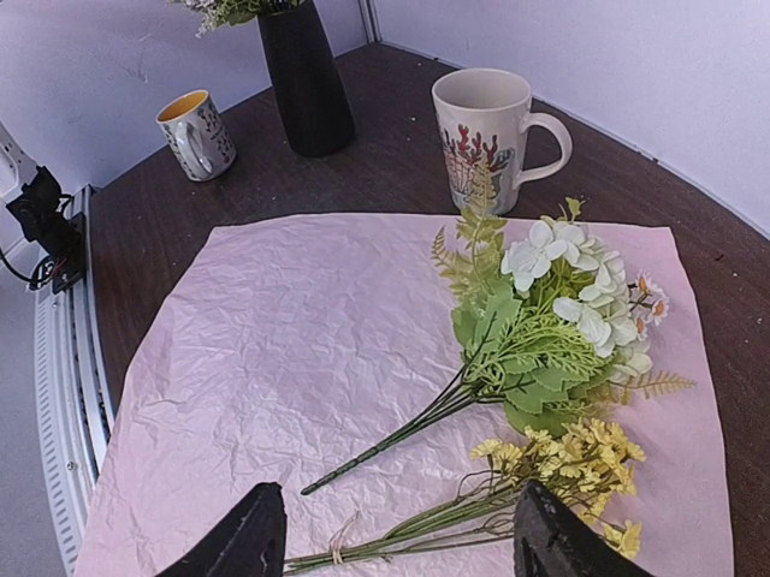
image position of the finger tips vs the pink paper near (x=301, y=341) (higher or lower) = lower
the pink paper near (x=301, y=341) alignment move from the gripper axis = left 0.084m / down 0.106m
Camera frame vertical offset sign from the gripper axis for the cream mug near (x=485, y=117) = up
